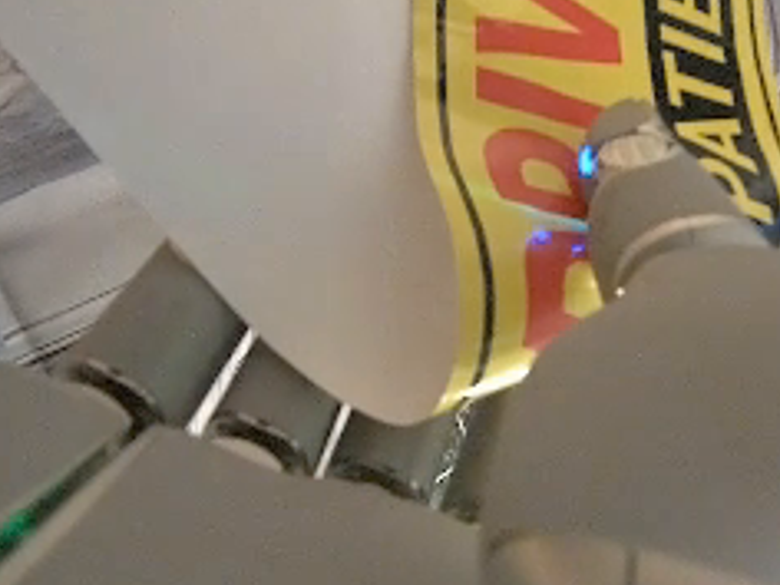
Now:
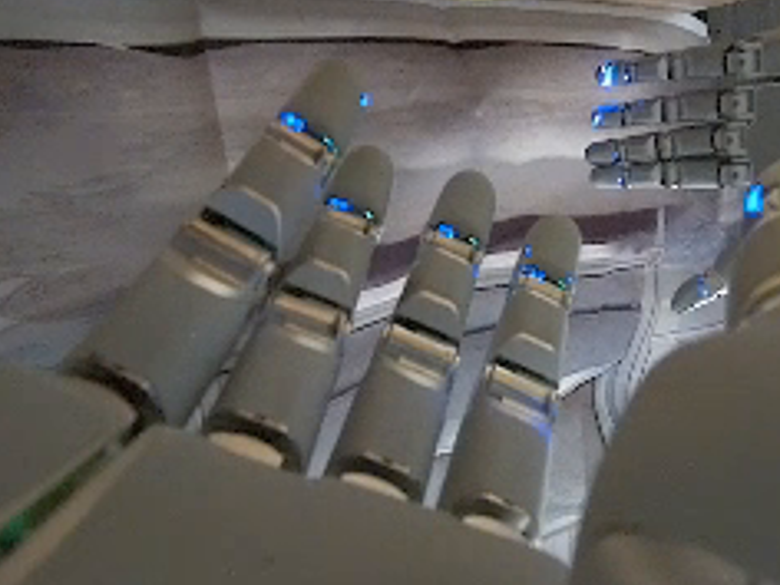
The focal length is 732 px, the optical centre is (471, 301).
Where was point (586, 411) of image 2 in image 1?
hidden
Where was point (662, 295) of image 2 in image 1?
out of view
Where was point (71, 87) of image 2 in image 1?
out of view
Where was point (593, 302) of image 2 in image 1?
out of view
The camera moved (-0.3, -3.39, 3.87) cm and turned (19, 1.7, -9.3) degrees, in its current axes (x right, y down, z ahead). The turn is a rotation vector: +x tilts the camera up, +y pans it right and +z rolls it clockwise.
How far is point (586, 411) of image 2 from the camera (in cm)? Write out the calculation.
Match in image 1: hidden, so can't triangulate
Depth by eye ≈ 93.8 cm
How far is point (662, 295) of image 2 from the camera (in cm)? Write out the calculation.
Match in image 1: out of view, so can't triangulate
Depth by eye ≈ 92.8 cm
